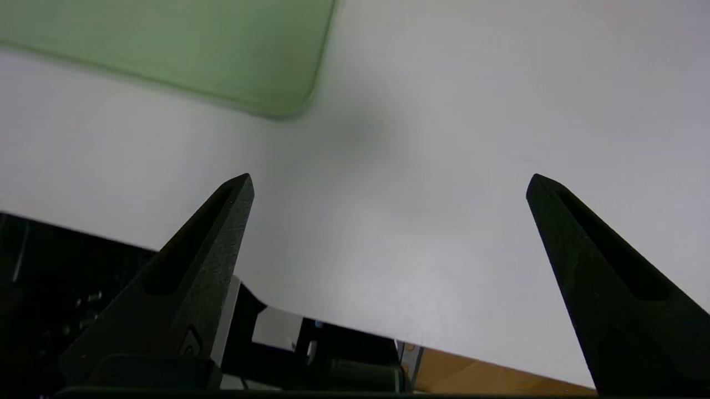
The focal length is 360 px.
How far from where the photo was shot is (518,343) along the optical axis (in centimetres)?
32.8

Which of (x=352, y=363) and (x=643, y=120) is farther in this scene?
(x=643, y=120)

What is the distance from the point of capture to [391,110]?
0.32 metres

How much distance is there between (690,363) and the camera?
0.200 feet

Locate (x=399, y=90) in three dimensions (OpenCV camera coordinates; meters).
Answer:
(0.037, -0.100, 0.324)

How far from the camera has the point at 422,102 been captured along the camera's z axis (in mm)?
324

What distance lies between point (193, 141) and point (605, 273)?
0.33 metres

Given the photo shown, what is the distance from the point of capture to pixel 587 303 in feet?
0.28

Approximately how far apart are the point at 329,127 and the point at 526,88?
0.597 ft

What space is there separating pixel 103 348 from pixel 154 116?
0.31 meters

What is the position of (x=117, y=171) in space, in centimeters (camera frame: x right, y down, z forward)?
(-21.7, -2.7, 32.3)

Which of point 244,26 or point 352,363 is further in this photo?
point 244,26

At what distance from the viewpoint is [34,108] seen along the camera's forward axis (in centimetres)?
32.2

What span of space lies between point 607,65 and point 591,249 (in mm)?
326

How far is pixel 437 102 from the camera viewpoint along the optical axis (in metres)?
0.32

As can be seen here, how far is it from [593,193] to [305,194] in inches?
10.35

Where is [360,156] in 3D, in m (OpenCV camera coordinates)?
(0.003, -0.041, 0.325)

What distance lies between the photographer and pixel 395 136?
1.065 feet

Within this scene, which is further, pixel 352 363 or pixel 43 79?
pixel 43 79

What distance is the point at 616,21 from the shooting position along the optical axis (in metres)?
0.33

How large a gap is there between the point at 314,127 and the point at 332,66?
2.26 inches
